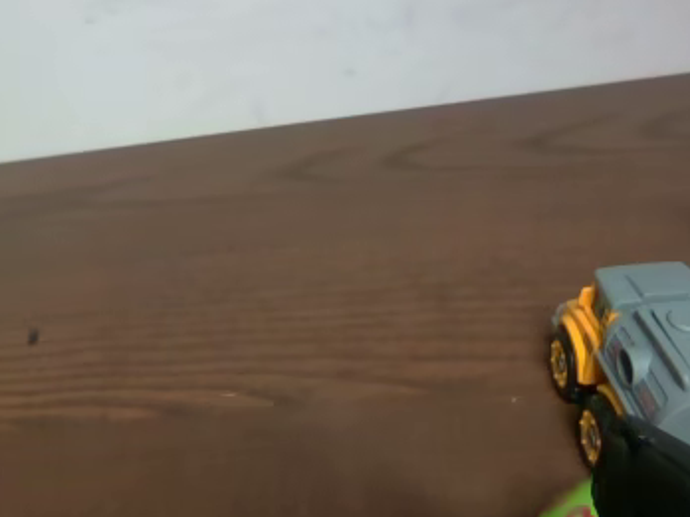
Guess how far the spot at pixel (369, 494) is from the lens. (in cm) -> Roughly 27.9 cm from the viewpoint.
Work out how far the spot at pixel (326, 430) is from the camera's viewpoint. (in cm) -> I'd estimate 30.8 cm.
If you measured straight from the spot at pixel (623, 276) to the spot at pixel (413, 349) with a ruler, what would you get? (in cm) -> Looks like 11.4 cm.
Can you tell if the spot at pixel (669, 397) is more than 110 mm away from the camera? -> yes
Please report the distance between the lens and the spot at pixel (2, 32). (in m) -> 0.523 m or so.
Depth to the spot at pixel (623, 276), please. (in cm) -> 27.7 cm from the camera.
